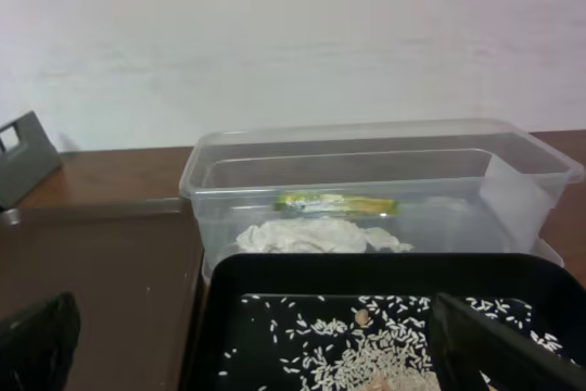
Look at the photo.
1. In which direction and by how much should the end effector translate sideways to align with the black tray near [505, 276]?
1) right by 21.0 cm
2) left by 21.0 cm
1
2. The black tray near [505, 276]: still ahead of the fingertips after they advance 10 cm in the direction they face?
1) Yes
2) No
1
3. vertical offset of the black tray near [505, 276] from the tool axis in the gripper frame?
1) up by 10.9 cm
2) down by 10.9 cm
2
